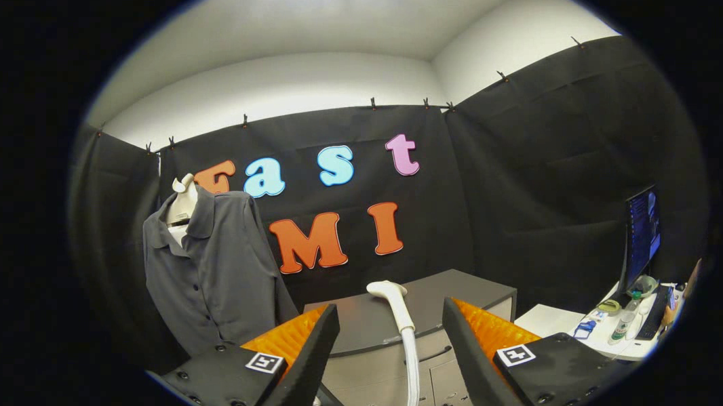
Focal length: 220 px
depth at the dark grey buttoned shirt at <216, 267>:
0.44 metres
depth at the spot at <315, 133>:
1.26 metres
depth at the spot at <424, 214>:
1.28 metres
depth at the spot at <426, 120>:
1.42 metres
depth at the spot at <219, 119>:
1.26 metres
